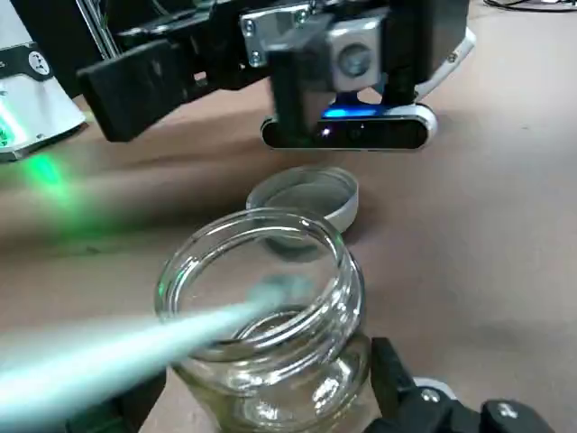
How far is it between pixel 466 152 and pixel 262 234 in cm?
22.5

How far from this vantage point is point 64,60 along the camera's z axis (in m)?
0.980

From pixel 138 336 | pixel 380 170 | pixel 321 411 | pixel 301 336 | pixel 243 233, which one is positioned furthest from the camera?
pixel 380 170

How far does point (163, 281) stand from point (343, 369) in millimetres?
78

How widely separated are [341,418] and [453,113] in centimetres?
33.8

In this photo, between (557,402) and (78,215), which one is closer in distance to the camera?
(557,402)

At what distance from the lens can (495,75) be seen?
0.439 metres

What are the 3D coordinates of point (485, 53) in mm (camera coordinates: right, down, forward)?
(296, -249, 523)

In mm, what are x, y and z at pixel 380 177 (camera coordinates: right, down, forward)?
(78, -35, 298)

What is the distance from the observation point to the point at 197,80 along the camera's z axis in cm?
18.7

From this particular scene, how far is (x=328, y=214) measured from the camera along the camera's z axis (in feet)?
0.835

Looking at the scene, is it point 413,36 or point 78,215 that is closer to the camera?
point 413,36

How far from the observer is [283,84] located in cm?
10.5

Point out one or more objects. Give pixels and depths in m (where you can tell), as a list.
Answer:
- squat grey metal cap (303, 198): 0.279 m
- transparent spice bottle (270, 369)

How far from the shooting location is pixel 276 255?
0.785 ft

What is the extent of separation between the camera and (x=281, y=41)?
0.353 ft

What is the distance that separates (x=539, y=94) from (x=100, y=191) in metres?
0.492

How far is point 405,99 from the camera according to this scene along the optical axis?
0.163 meters
